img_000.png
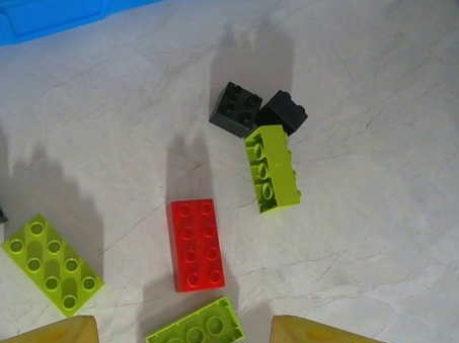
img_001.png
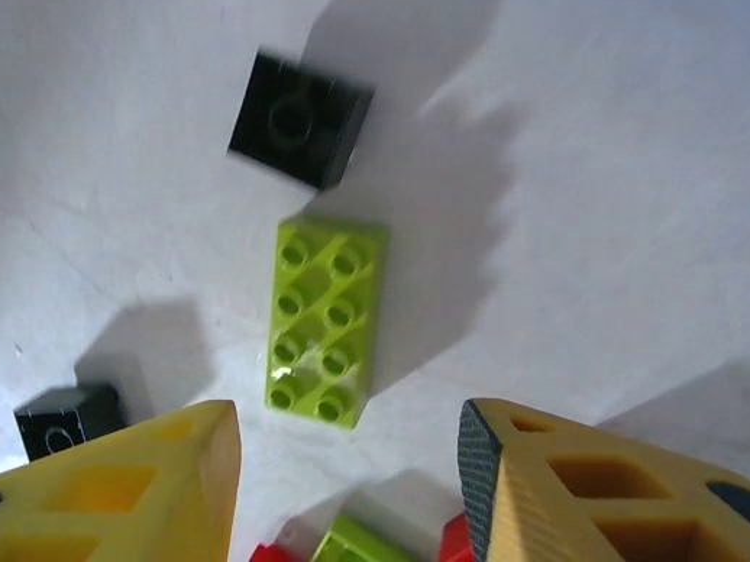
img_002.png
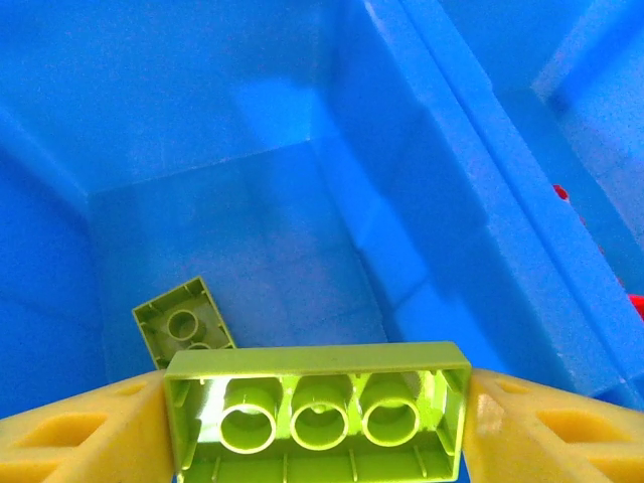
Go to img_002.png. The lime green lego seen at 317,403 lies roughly 11 mm from the fingertips.
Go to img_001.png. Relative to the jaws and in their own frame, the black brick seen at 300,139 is 13 mm to the left, 20 mm up and 88 mm forward.
